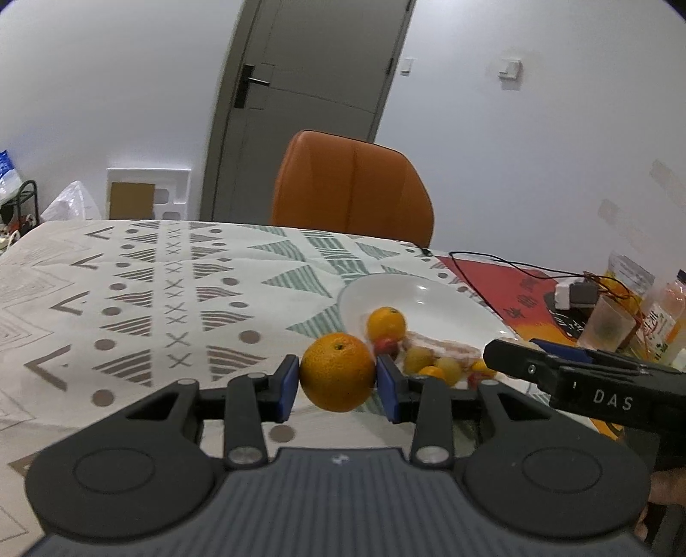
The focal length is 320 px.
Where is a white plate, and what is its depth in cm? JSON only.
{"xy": [434, 310], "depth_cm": 36.4}
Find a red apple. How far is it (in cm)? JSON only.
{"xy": [384, 345], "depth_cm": 27.4}
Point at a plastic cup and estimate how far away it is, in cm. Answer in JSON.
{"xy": [611, 324], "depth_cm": 37.3}
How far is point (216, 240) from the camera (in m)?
0.413
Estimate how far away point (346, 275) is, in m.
0.414
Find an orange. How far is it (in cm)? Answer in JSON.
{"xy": [337, 366], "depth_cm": 13.5}
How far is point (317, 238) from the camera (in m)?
0.506
